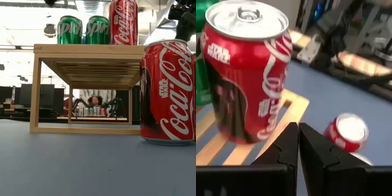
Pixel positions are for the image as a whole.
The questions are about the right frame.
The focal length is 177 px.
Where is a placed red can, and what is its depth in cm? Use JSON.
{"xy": [246, 71], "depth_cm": 12.3}
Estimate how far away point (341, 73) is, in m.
0.558
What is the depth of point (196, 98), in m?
0.177
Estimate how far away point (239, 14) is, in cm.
12.8
